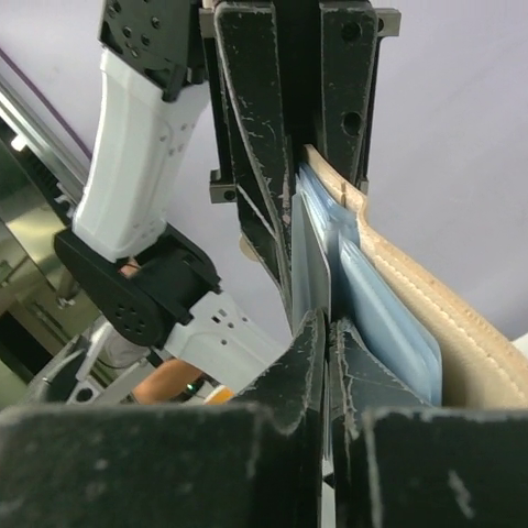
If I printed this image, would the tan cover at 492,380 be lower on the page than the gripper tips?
Yes.
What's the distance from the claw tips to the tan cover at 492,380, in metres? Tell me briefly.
The tan cover at 492,380 lies roughly 0.06 m from the fingertips.
